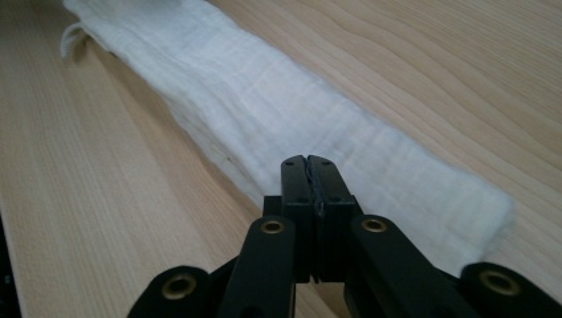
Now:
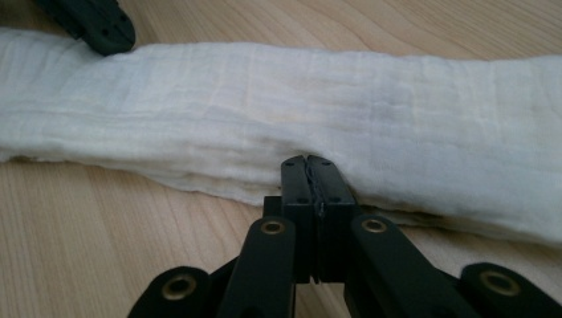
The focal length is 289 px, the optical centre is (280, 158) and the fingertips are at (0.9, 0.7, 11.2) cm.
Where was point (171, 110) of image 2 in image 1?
[199, 71]
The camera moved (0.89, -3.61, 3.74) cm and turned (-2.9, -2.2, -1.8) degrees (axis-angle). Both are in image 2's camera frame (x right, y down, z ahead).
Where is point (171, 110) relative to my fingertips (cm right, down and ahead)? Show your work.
Same point in image 1: (199, 71)
Lens distortion: small
Corrected for the turn = (199, 71) rotated by (2.9, 2.2, 1.8) degrees = (213, 53)
Disparity in y = 53 - 110 = -57 px
Pixels from centre = 53 - 158 = -105 px
Depth = (focal length · move down - pixels from centre · move ahead) / disparity = (289 · (-3.61) - (-105) · 3.74) / (-57) = (-1043.29 - (-392.7)) / (-57) = -650.59 / (-57) = 11.4 cm
Right of the camera = (x - centre x) · depth / focal length = (171 - 280) · 11.4 / 289 = -4.3 cm
Down from the camera = (y - centre y) · depth / focal length = (110 - 158) · 11.4 / 289 = -1.9 cm
From the fingertips = (right, down, depth) - fingertips = (-4.3, -1.9, 11.4) - (0.9, 0.7, 11.2) = (-5.2, -2.6, 0.2) cm
Between the fingers? no
